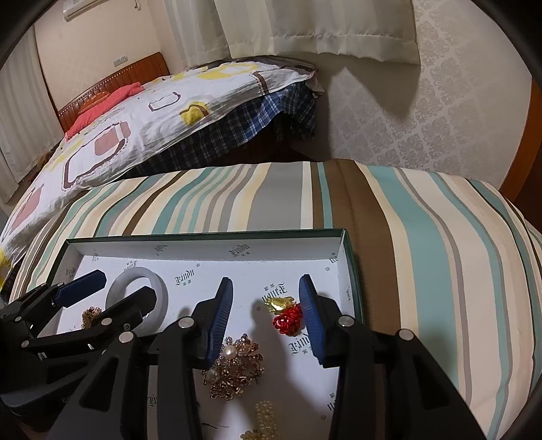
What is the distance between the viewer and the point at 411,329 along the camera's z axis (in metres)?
0.107

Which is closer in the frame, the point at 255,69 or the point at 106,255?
the point at 106,255

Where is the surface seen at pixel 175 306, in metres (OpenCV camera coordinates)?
(-0.073, 0.061, 0.150)

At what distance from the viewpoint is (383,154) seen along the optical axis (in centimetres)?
60.7

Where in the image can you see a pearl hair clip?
(266, 418)

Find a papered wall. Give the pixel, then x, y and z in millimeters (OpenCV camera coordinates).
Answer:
(423,118), at (458, -325, 394)

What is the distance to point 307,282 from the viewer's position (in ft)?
0.356

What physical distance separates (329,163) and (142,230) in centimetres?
24.5

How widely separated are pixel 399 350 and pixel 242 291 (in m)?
0.117

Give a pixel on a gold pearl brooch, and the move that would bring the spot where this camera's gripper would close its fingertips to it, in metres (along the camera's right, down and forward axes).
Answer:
(235, 366), offset (-0.019, 0.048, -0.019)

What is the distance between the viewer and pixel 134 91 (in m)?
1.297

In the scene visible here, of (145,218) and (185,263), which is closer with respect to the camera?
(185,263)

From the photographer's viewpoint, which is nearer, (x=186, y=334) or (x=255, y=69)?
(x=186, y=334)

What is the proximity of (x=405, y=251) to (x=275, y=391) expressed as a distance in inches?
5.61

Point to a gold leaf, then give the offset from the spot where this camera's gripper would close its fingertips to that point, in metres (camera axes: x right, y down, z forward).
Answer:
[279,305], offset (0.009, 0.014, 0.008)

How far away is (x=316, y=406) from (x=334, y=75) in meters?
0.820

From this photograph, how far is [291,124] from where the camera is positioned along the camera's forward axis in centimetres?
79.4

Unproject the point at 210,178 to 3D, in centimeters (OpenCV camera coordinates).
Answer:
(-7.4, -7.3, 27.1)

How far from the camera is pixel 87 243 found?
182 mm

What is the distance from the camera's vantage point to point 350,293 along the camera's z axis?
11.5 cm

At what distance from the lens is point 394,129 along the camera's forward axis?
507 millimetres

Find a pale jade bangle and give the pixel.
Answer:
[159,298]
